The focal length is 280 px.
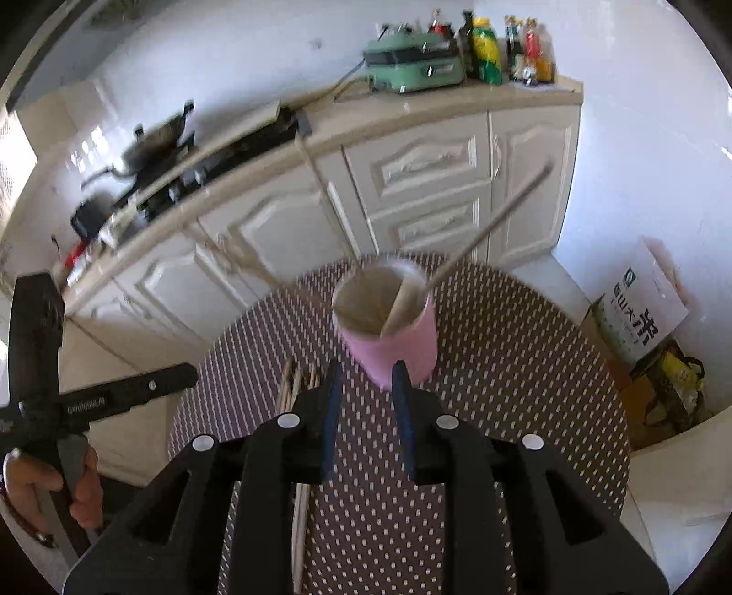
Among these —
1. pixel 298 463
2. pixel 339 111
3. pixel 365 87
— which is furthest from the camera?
pixel 365 87

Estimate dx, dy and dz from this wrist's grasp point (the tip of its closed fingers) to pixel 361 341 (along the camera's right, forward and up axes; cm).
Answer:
(-0.4, 7.0, 0.6)

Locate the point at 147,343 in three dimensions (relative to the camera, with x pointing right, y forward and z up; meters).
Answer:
(-0.890, 0.885, -0.184)

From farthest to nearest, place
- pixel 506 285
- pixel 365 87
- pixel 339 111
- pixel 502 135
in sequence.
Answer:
1. pixel 365 87
2. pixel 339 111
3. pixel 502 135
4. pixel 506 285

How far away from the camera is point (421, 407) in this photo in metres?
0.088

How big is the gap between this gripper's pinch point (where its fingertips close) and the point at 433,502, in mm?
174

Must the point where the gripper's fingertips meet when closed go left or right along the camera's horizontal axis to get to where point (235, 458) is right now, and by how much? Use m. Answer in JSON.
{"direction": "left", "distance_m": 0.037}

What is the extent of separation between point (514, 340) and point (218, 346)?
40.1 centimetres

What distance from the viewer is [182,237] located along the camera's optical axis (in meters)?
0.630

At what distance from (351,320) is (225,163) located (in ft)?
2.308

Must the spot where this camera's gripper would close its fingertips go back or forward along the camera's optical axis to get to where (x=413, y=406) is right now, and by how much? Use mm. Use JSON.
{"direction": "back", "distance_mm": 41}

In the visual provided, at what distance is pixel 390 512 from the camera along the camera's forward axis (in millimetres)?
203

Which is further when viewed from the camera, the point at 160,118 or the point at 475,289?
the point at 160,118

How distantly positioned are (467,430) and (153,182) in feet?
3.008

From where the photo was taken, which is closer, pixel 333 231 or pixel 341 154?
pixel 341 154

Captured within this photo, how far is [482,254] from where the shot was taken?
0.985 meters

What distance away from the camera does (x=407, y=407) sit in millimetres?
88

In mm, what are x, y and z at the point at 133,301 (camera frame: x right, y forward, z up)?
(-788, 720, -9)

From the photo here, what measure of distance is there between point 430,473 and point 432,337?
180 mm

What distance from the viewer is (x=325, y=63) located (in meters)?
0.798

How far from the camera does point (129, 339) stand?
83.9 cm

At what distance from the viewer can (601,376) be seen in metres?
0.214

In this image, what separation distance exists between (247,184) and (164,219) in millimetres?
271

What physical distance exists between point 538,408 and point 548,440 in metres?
0.035

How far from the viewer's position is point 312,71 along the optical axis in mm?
810

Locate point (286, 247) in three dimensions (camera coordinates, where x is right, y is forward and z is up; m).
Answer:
(-0.221, 0.758, 0.143)

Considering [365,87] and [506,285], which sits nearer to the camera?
[506,285]
